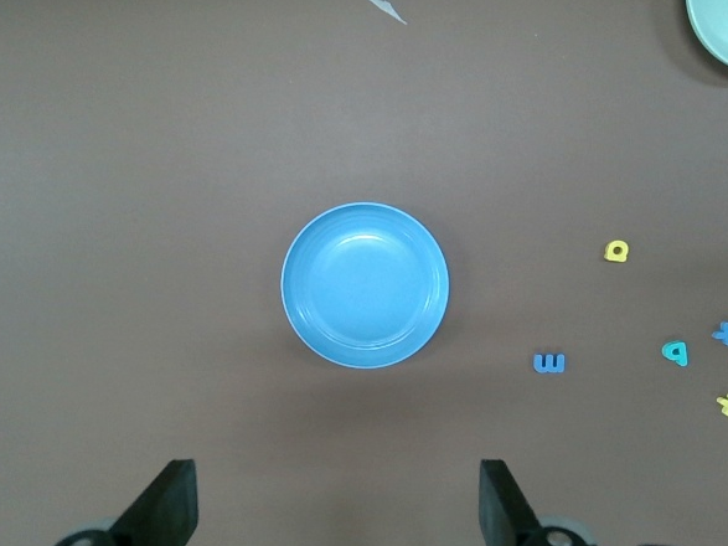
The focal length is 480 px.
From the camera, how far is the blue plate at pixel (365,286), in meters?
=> 0.585 m
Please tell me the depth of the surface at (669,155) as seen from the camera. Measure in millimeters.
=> 564 mm
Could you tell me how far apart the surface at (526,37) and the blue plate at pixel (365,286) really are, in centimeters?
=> 34.2 cm
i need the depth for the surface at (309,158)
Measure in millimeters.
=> 576 mm
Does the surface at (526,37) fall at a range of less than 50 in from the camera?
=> Yes
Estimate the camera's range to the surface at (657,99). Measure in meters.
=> 0.558 m
